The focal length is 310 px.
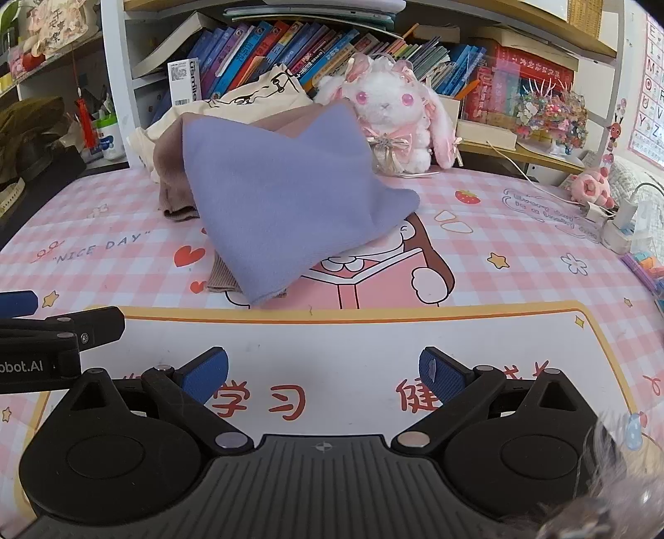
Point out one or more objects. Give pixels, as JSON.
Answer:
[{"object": "small pink toy", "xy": [589, 188]}]

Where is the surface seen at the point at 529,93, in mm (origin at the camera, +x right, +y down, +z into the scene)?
(393, -346, 408)

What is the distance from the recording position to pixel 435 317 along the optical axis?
0.236 meters

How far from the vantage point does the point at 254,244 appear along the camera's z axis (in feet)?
0.778

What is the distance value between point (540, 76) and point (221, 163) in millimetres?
601

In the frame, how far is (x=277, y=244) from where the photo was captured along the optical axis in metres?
0.242

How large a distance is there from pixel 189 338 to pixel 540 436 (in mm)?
227

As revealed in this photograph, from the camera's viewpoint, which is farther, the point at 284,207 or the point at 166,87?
the point at 166,87

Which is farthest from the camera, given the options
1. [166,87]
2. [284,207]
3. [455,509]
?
[166,87]

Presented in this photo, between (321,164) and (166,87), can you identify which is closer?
(321,164)

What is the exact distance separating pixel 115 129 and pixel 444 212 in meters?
0.649

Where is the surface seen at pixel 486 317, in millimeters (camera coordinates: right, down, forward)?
(139, 34, 234)

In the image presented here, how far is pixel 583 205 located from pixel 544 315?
1.106 ft

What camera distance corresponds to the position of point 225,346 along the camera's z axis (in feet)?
0.705

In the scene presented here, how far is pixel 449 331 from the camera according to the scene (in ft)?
0.738

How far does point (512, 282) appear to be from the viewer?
264 millimetres

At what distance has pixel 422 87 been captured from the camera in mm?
353

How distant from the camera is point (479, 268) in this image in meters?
0.280
